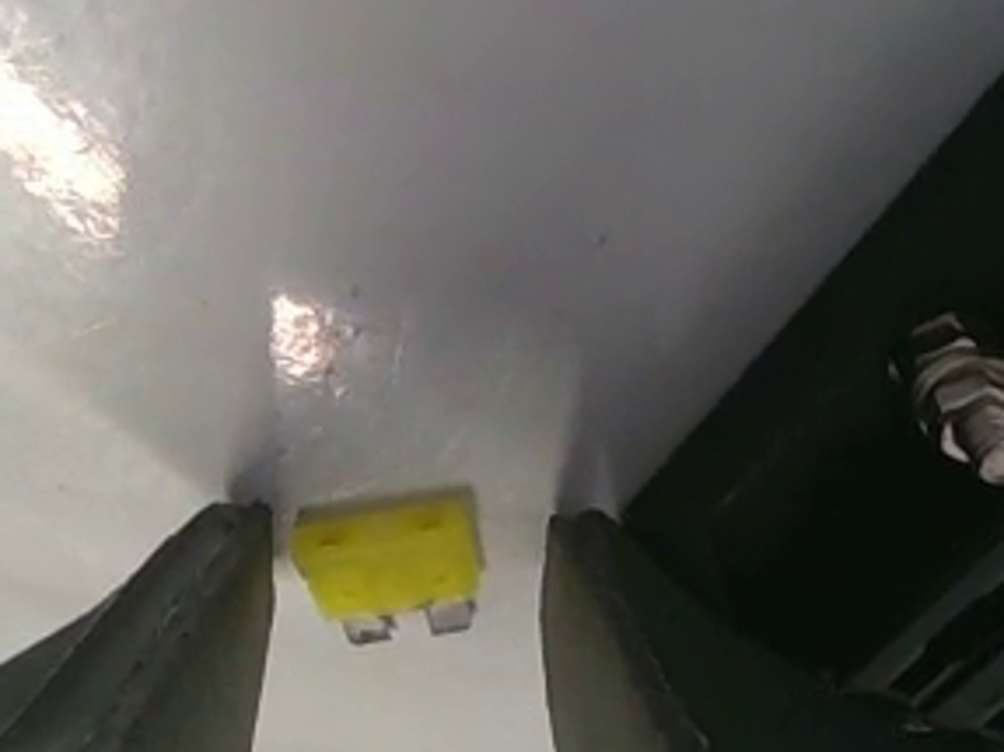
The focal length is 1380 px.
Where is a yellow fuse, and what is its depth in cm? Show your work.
Pixel: (376, 564)
Edge pixels: (306, 581), (479, 559)
Span in the image = √((479 - 306)² + (581 - 559)²) = 174 px
True span ≈ 1.9 cm
Distance = focal length · true span / span in the image = 1380 · 1.9 / 174 = 15.1 cm
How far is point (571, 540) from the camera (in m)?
0.128
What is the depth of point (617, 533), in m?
0.129
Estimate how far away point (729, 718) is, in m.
0.086
